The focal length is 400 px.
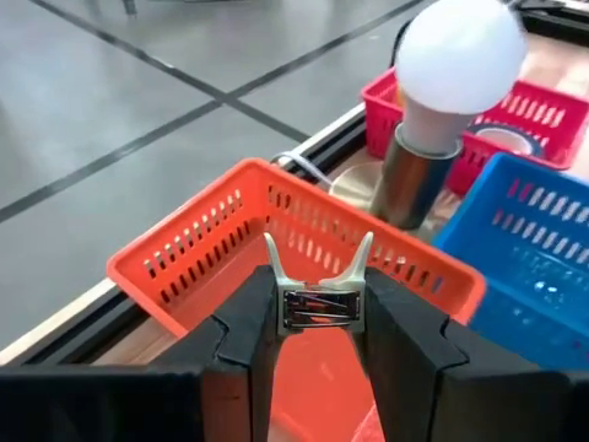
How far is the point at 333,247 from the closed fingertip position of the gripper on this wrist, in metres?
0.14

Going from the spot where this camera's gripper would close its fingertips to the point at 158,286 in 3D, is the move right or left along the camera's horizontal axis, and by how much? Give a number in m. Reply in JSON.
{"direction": "left", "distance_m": 0.085}

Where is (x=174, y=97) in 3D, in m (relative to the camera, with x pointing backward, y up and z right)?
(-2.165, 0.676, -0.657)

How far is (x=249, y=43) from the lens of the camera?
2.66m

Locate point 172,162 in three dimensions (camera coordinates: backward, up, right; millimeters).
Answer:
(-1741, 257, -539)

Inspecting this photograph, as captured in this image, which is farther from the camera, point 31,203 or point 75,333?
point 31,203

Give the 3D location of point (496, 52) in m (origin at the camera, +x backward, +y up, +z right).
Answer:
(-0.188, 0.079, 0.094)

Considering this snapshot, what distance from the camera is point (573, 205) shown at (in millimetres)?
257

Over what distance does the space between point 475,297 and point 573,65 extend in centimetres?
47.0

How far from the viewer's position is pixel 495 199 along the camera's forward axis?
0.928 feet

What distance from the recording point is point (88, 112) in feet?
6.75

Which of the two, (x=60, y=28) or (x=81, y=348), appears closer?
(x=81, y=348)

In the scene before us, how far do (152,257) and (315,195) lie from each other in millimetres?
98

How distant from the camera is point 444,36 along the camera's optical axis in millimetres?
183

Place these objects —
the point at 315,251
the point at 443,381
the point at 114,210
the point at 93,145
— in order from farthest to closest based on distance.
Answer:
1. the point at 93,145
2. the point at 114,210
3. the point at 315,251
4. the point at 443,381

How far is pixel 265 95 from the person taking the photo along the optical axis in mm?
2157

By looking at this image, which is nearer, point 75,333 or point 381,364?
point 381,364

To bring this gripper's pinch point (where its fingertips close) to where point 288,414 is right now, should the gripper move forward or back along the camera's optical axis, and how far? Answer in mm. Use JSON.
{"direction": "forward", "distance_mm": 92}

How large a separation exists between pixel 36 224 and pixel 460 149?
5.390ft

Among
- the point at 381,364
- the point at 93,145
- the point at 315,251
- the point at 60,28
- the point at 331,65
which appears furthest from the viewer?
the point at 60,28

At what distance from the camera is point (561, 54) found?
52.2 cm

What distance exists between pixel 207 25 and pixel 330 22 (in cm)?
90.1

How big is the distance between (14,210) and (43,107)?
2.725ft

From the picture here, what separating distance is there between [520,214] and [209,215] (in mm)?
213

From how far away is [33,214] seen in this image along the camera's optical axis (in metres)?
1.51

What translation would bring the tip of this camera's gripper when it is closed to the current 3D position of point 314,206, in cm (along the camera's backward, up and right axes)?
(-12.9, 2.9, 0.4)

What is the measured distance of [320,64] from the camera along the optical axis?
7.943 ft
